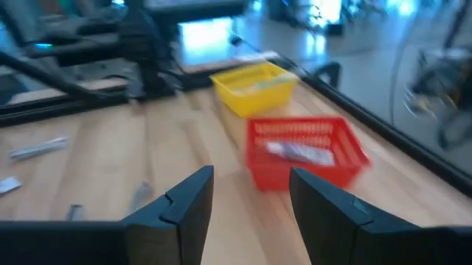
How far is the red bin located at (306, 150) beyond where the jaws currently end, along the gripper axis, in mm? approximately 242 millimetres
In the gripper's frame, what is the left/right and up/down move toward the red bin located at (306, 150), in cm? 10.1 centimetres right / 9.9 centimetres down
